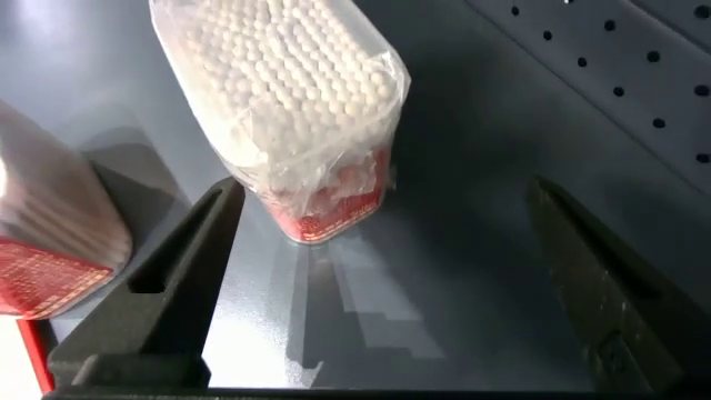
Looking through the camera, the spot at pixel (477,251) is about 17cm away.
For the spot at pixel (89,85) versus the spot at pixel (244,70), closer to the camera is the spot at pixel (244,70).
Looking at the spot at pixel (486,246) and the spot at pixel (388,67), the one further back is the spot at pixel (486,246).
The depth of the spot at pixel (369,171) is 13cm.
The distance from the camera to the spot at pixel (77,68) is 23cm.
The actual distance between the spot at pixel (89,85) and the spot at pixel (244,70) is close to 17cm.
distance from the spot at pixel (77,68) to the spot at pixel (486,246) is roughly 26cm
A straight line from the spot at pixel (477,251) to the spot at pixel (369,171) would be 8cm long.
